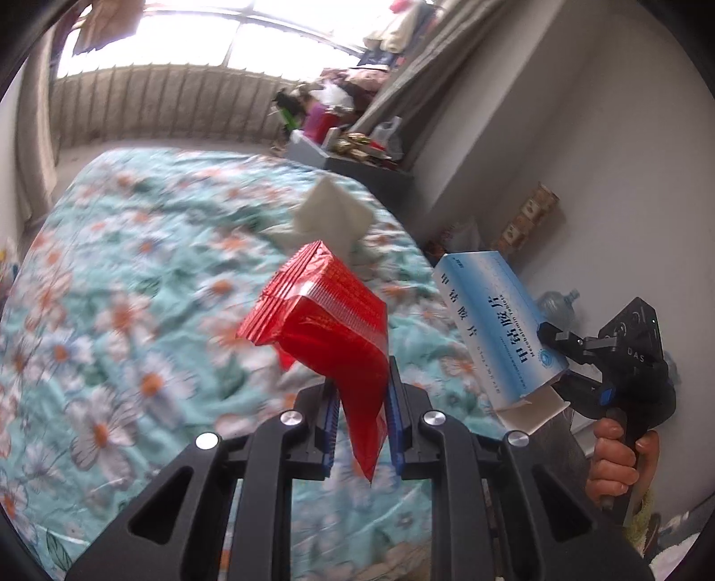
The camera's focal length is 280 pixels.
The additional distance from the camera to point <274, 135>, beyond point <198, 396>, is 1.85 m.
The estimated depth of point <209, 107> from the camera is 1.53 m.
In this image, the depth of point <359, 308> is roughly 0.12 m.
